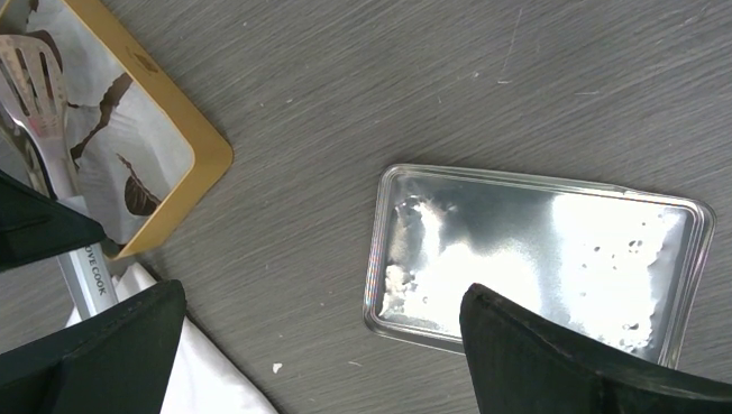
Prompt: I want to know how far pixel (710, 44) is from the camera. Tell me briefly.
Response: About 11.2 inches from the camera.

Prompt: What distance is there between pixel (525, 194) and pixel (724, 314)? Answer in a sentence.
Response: That's roughly 5.2 inches.

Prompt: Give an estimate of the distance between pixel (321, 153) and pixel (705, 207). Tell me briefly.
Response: Close to 9.3 inches.

